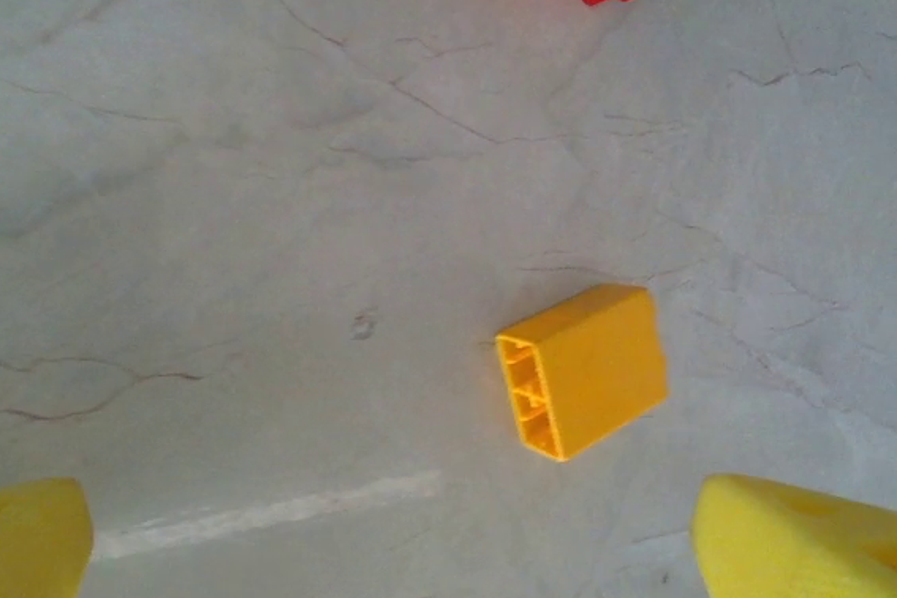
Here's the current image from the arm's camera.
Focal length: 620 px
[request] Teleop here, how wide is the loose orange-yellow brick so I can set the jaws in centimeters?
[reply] Roughly 4.1 centimeters
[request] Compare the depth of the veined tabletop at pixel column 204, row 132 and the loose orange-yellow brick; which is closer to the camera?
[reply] The veined tabletop
